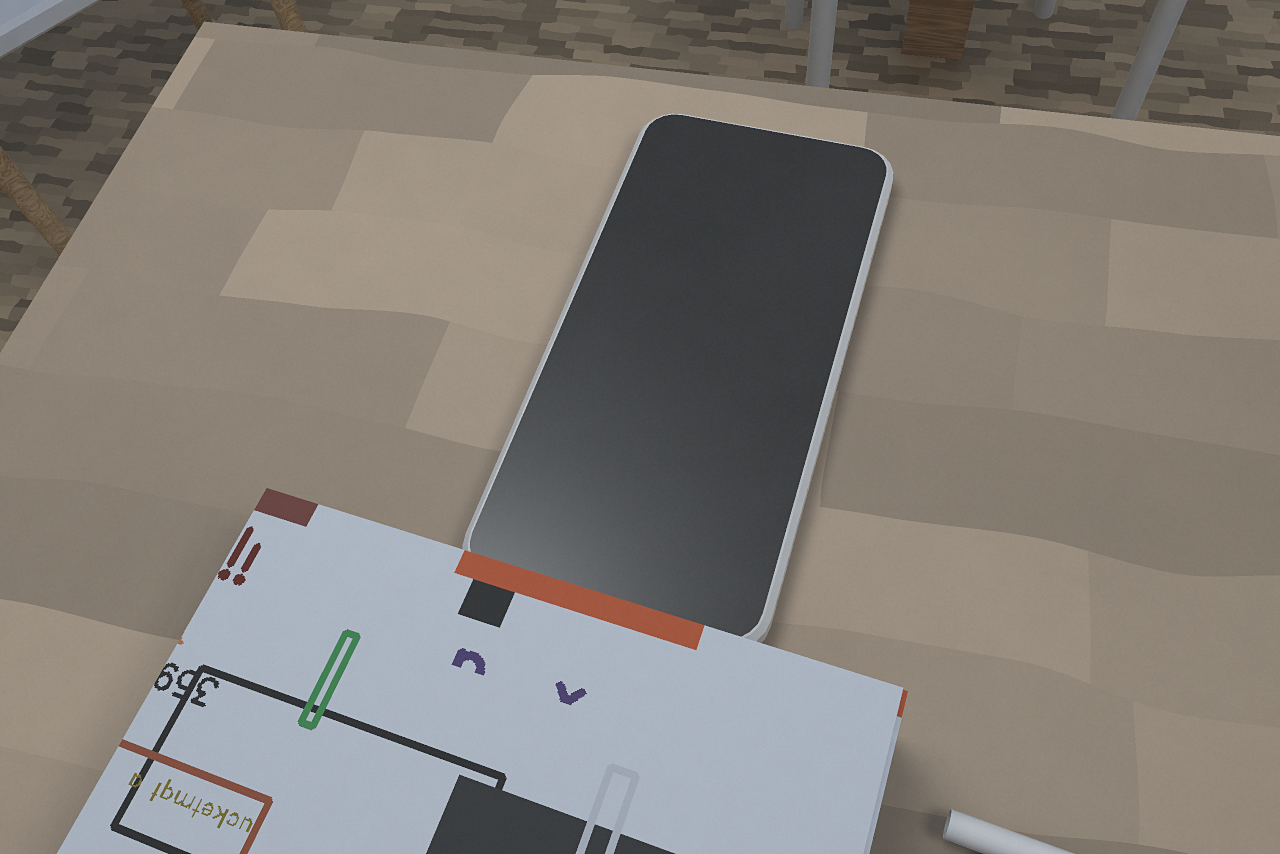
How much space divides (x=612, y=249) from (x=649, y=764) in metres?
0.139

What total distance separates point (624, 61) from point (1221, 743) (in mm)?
1591

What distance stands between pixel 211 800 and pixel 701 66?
159.4cm

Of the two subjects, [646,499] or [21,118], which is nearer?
[646,499]

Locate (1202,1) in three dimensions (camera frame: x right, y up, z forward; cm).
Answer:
(85.7, 64.8, 164.6)

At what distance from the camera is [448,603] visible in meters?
0.211

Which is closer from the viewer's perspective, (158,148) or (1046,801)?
(1046,801)

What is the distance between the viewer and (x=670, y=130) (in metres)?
0.301

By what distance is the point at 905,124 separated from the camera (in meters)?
0.307

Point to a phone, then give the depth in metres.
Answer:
[692,374], 0.261 metres

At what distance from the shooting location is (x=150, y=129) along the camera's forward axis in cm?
32.8

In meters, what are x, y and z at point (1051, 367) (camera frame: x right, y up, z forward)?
(0.101, 0.015, 0.264)

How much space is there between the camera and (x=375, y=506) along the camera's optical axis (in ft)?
0.848

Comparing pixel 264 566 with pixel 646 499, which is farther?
pixel 646 499

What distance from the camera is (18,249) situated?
1568 mm

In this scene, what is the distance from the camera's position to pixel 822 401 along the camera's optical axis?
25.5cm

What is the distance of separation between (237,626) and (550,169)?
0.518ft

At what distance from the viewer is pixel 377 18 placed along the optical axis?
176.4 cm
